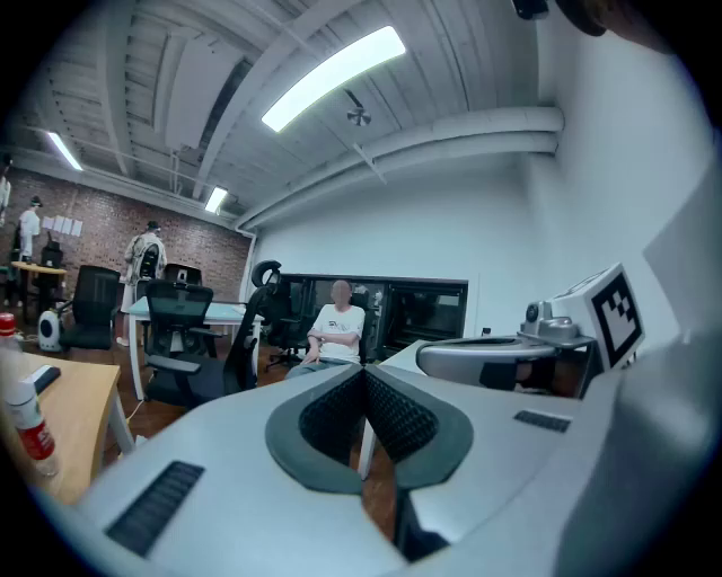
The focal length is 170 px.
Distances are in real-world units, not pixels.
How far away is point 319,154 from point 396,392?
99.58 inches

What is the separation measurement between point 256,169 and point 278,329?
2.373 m

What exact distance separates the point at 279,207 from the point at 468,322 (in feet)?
9.955

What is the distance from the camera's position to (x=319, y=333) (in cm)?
139.9

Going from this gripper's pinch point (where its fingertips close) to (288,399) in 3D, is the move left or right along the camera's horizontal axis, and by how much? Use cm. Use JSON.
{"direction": "left", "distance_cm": 3.8}

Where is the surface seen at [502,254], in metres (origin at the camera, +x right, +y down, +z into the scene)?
(1.249, -0.275, 1.258)

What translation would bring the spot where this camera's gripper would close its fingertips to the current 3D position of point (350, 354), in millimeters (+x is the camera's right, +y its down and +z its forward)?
(-106, 506, 1195)

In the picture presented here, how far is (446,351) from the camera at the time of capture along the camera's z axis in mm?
118

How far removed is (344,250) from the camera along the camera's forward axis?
2.217m

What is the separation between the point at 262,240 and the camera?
370.7 centimetres

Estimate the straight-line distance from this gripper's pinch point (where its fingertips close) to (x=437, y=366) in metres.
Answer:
0.054

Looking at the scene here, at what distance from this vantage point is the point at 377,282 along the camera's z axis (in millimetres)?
2215

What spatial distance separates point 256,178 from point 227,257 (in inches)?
80.96

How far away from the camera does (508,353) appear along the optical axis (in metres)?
0.091

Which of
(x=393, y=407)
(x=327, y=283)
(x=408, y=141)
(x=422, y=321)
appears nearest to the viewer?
(x=393, y=407)

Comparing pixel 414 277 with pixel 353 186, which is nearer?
pixel 414 277

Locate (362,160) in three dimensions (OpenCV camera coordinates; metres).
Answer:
(0.002, -1.191, 1.416)

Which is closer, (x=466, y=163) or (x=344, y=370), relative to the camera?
(x=344, y=370)

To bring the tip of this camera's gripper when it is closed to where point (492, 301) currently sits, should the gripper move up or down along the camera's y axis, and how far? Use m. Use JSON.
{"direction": "down", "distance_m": 0.091}

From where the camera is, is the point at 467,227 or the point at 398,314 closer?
the point at 467,227

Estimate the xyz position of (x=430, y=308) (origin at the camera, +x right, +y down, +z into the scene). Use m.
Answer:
(0.787, 0.271, 1.888)

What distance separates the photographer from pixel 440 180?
1.653 meters

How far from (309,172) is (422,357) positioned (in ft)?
7.099

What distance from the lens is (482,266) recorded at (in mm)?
1347

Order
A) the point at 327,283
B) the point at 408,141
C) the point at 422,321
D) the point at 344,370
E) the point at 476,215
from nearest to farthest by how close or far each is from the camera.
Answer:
the point at 344,370 → the point at 408,141 → the point at 476,215 → the point at 422,321 → the point at 327,283

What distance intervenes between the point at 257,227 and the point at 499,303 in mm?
4787

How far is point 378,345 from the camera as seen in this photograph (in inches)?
80.30
